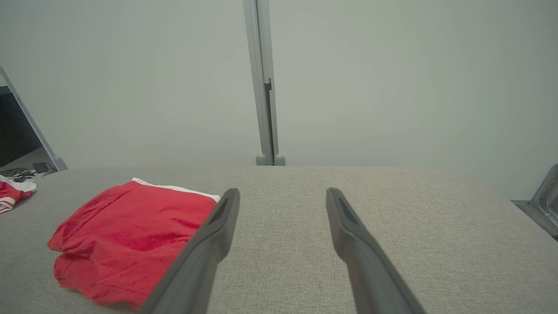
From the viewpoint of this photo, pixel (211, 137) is 805 millimeters away.
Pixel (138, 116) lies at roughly 796 millimeters from the camera.
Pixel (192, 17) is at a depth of 607 millimeters.
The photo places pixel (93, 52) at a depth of 691 millimeters.
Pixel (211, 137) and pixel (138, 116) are 281 millimeters apart.
